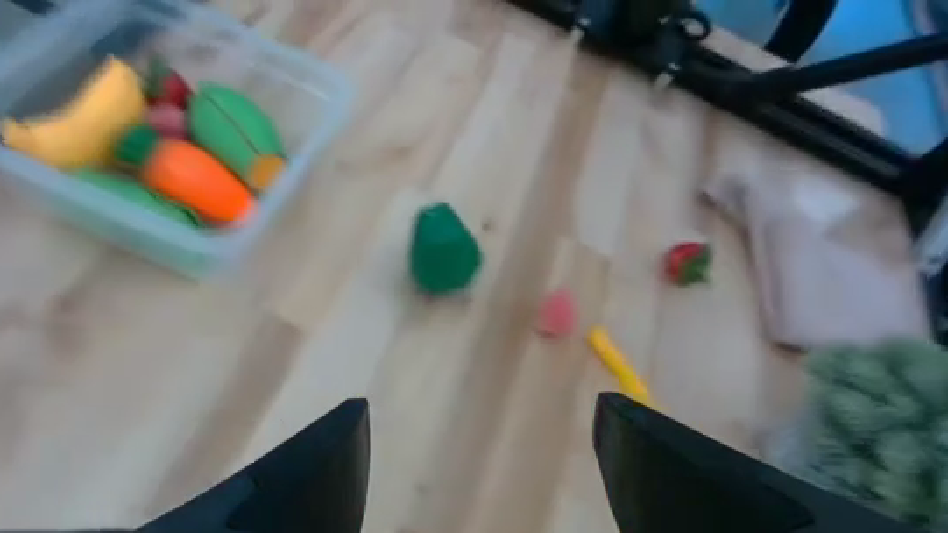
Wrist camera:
**Keeping the green pod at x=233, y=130 where it is, which way must the yellow toy banana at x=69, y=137 be moved to reach it, right or left?**
right

**Should the orange carrot be moved right or left so that it lands in the horizontal middle of the photo?**
right

**Is the green pod wider than 3 centimeters across?**
yep

